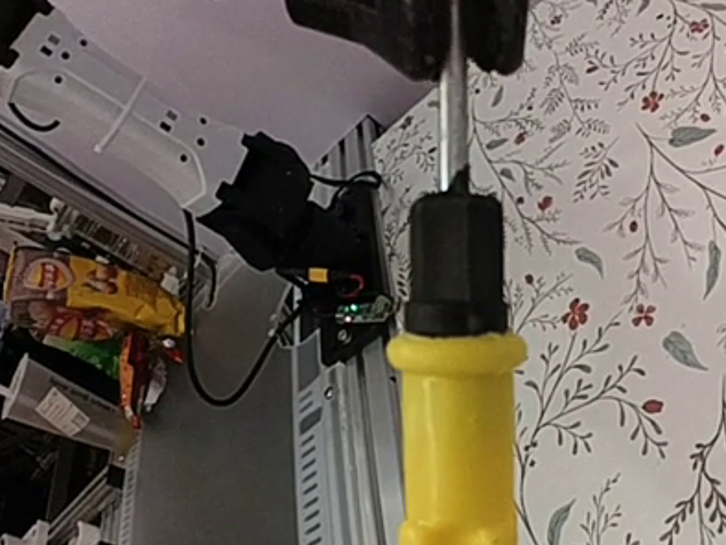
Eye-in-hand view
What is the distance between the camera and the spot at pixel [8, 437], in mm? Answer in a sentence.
In camera coordinates, the spot at pixel [8, 437] has a depth of 2944 mm.
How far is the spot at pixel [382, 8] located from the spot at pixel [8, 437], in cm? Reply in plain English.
Straight-line distance, the spot at pixel [382, 8] to the spot at pixel [8, 437]: 355.5 cm.
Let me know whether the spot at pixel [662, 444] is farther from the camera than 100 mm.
Yes.
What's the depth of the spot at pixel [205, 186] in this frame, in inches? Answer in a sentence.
From the lens, the spot at pixel [205, 186] is about 17.7 in away.
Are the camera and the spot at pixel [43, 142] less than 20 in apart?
No.
